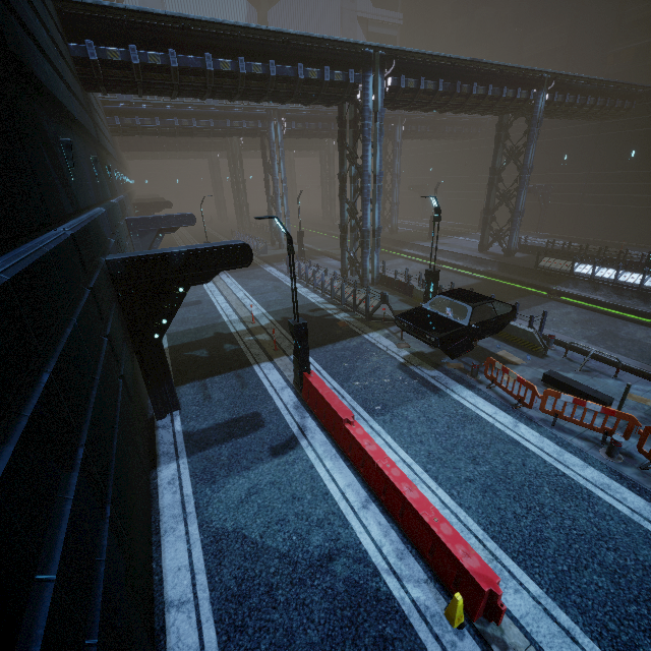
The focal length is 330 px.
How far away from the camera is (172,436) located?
30.3 feet

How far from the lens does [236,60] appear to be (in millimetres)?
13539

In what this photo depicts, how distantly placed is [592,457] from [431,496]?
170 inches

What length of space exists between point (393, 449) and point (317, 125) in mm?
30982

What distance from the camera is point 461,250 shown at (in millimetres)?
29359

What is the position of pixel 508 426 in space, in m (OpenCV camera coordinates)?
(5.09, 2.82, 9.08)

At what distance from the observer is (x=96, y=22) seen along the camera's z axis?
36.6 ft

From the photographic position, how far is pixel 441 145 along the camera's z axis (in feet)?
147

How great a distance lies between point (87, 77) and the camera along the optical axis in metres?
12.2

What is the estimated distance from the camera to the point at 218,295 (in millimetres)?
20594

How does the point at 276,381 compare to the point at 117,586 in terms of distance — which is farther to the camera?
the point at 276,381

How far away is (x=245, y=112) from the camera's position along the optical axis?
1065 inches

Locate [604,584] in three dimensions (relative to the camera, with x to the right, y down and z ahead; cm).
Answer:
(478, 444, 558)

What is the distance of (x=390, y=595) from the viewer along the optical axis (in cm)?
555

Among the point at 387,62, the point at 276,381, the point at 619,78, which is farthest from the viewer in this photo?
the point at 619,78

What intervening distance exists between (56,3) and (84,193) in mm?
7673

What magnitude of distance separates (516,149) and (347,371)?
23.8m

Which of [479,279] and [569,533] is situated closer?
[569,533]

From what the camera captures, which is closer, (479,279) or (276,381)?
(276,381)

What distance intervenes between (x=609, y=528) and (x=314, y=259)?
81.8 feet

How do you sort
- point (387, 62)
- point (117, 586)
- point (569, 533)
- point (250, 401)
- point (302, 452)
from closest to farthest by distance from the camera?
1. point (117, 586)
2. point (569, 533)
3. point (302, 452)
4. point (250, 401)
5. point (387, 62)

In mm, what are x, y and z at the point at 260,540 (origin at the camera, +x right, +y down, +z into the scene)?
(-1288, 4291, 6492)

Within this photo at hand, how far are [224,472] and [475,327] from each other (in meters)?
8.63
